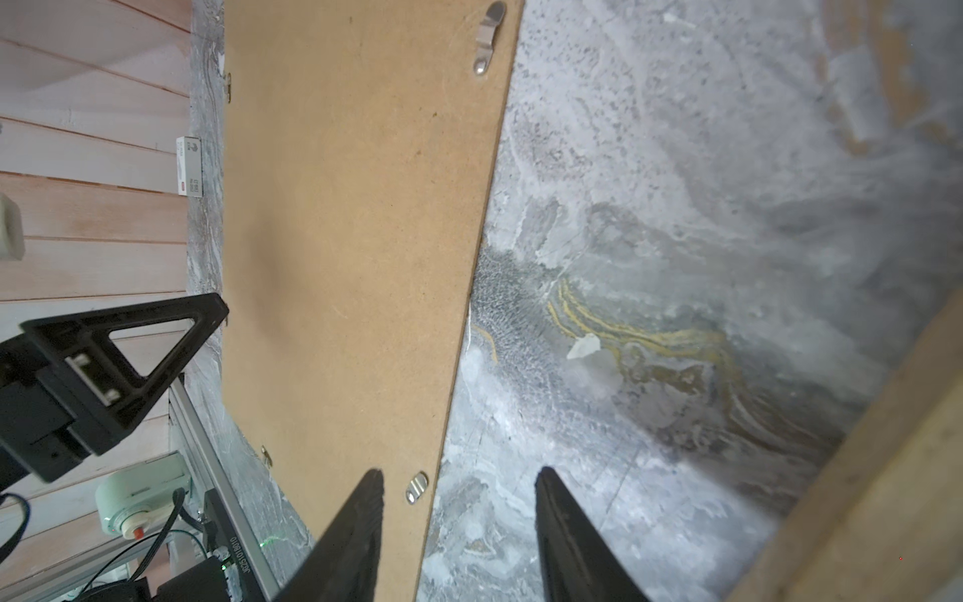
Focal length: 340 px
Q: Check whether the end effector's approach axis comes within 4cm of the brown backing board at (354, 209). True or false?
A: false
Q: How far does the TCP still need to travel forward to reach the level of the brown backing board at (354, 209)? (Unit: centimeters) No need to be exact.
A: 13
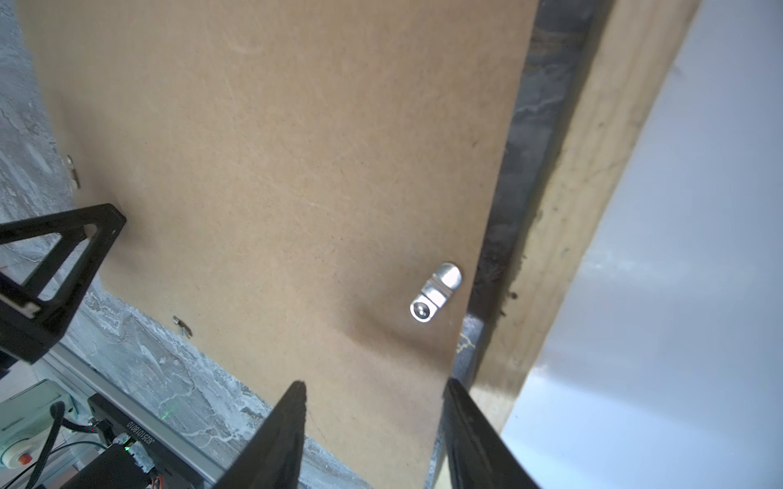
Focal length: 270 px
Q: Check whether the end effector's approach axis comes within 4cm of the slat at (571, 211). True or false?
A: false
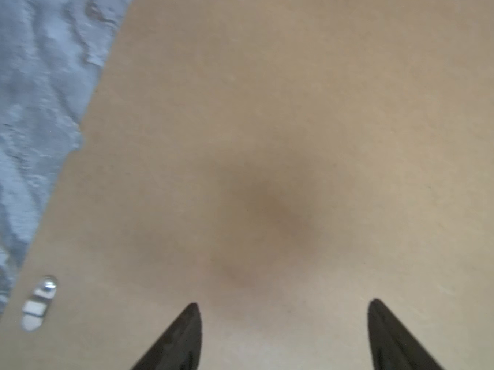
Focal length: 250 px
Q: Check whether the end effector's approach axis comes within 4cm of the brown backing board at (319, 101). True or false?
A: false
